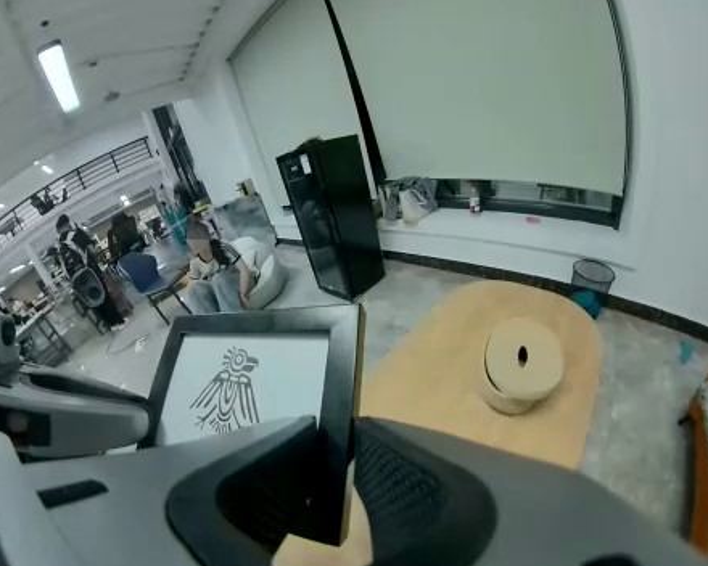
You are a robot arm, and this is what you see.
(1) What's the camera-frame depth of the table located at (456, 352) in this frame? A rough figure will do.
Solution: 23 inches
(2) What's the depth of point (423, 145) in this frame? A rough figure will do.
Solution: 64 inches
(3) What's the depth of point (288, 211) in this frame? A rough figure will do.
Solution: 126 inches
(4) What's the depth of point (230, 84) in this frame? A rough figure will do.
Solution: 95 inches
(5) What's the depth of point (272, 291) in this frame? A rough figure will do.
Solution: 78 inches
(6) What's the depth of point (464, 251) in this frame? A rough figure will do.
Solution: 63 inches
